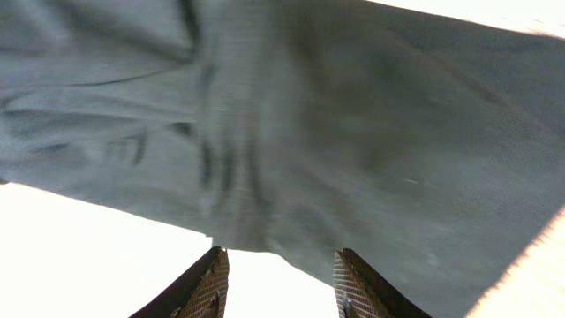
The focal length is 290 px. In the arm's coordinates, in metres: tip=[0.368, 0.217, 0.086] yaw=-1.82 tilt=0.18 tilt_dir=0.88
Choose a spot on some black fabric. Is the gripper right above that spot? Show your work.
Black fabric: pixel (303, 128)
Spot straight below the gripper: (304, 163)
Error right in the picture ≈ -0.002 m
Error up in the picture ≈ 0.022 m
Picture right, in the arm's axes = (cos(yaw), sin(yaw)) = (cos(-1.82), sin(-1.82)) = (-0.247, -0.969)
Picture up, in the arm's axes = (-sin(yaw), cos(yaw)) = (0.969, -0.247)
Move = error right × picture right + error up × picture up = -0.002 × (-0.247, -0.969) + 0.022 × (0.969, -0.247) = (0.022, -0.003) m
Goal = tip + move = (0.368, 0.217) + (0.022, -0.003) = (0.390, 0.214) m
Length of the move = √(0.022² + (-0.003)²) = 0.022 m
Lined up (within 0.02 m)? 0.022 ≥ 0.02, so no
